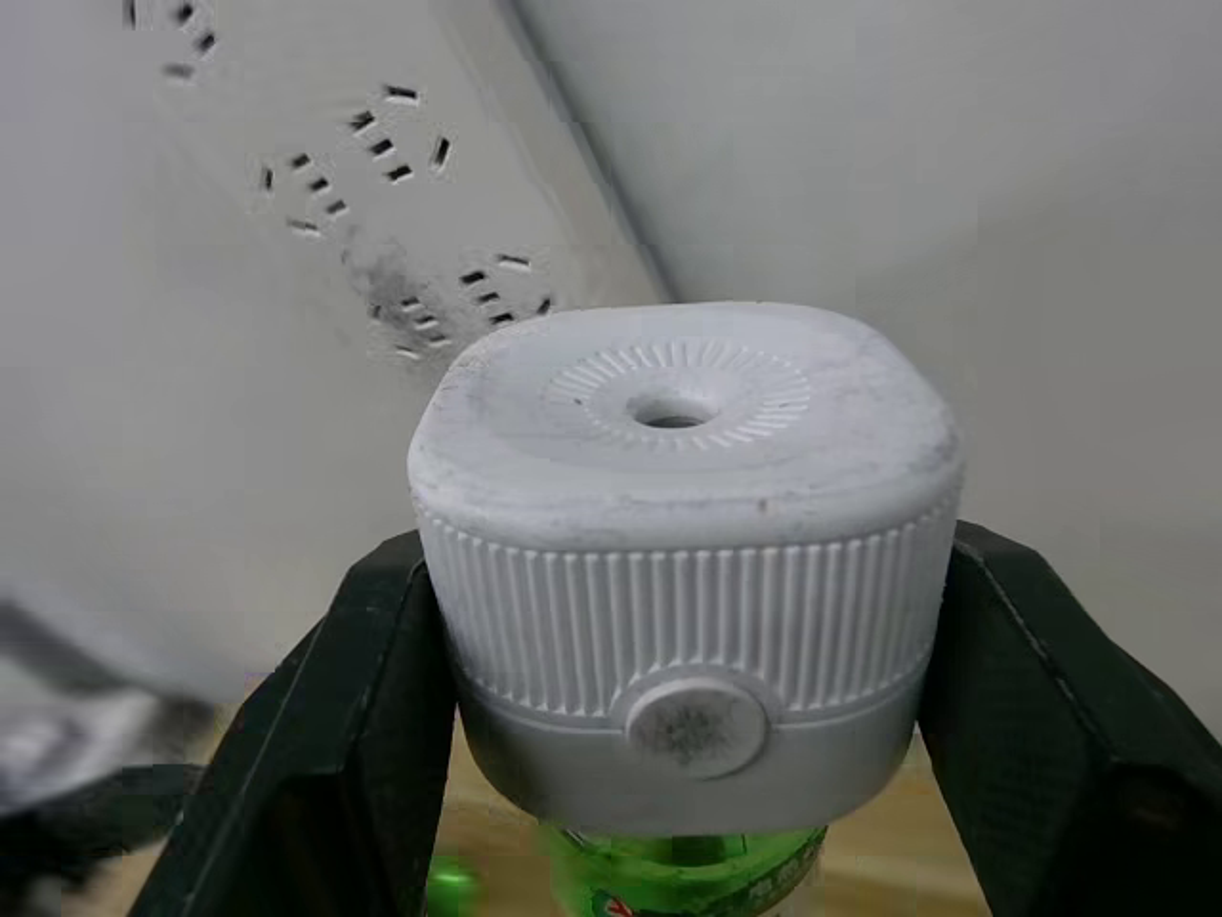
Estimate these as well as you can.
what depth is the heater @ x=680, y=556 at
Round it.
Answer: ~6 centimetres
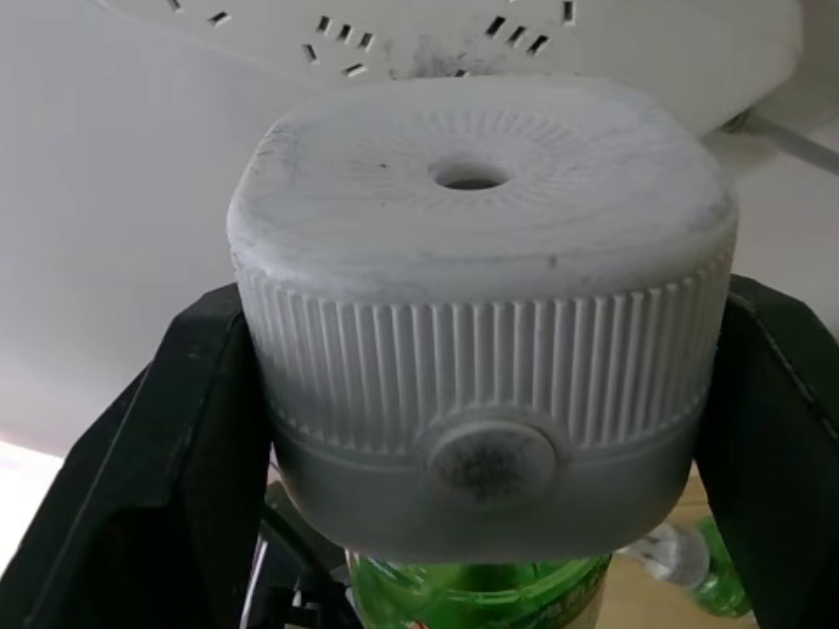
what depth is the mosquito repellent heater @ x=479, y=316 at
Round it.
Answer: ~6 centimetres
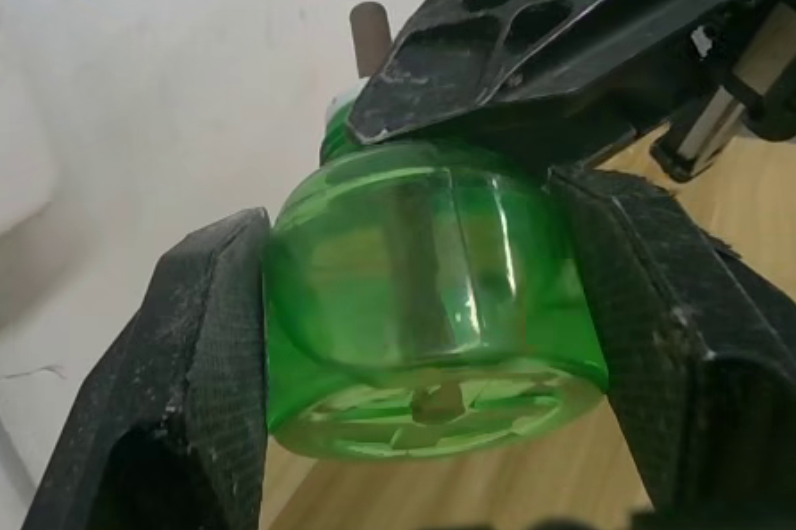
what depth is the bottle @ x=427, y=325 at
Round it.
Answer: ~8 centimetres
